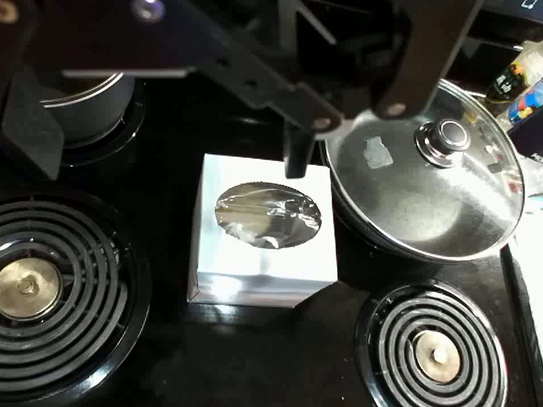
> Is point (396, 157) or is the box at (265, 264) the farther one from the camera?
point (396, 157)
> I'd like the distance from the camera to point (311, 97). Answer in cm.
10.5
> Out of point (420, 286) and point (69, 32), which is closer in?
point (69, 32)
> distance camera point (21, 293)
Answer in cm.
39.6
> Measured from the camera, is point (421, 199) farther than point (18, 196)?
yes
